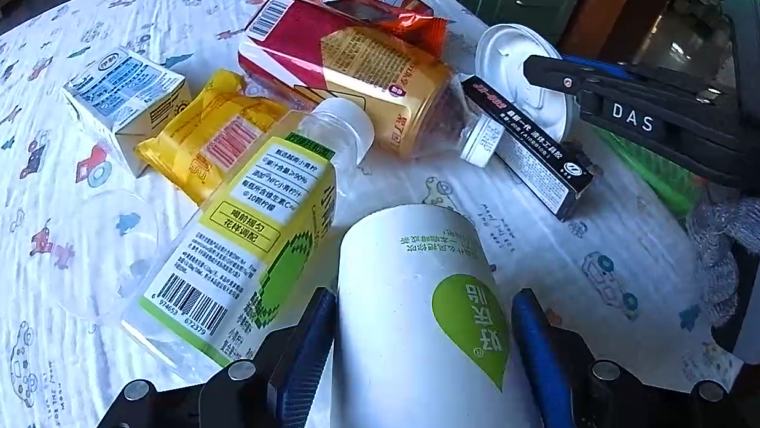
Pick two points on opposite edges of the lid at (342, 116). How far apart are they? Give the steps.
Actual size ≈ 3.8 cm
Edges: (328, 98), (369, 148)
Size in pixels = √((369 - 328)² + (148 - 98)²) = 65 px
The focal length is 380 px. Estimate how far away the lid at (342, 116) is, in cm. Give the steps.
Depth = focal length × actual size / size in pixels = 380 × 3.8 / 65 = 22.2 cm
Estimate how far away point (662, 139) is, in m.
0.127
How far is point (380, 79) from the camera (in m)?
0.209
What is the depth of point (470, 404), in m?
0.077
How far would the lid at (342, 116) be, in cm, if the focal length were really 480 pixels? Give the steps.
Depth = focal length × actual size / size in pixels = 480 × 3.8 / 65 = 28.1 cm
